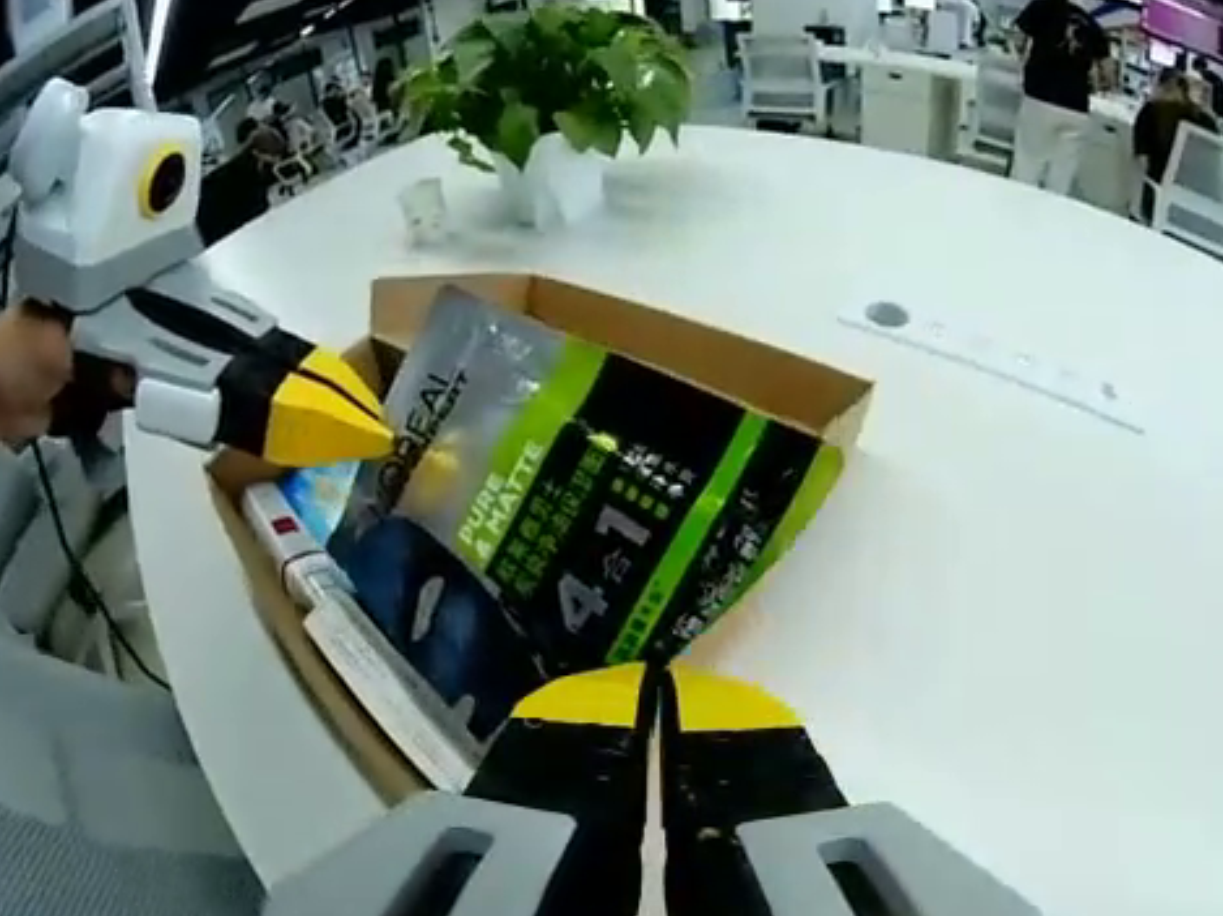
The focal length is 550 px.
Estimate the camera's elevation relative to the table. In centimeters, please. 25.3
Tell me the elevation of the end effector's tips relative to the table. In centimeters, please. 12.8
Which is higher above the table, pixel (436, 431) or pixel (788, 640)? pixel (436, 431)
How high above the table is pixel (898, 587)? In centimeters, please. 0.0
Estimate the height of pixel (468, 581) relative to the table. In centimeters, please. 12.1
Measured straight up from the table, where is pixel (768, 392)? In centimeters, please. 2.7
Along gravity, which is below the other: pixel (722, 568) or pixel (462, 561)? pixel (462, 561)
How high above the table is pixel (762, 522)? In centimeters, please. 15.5
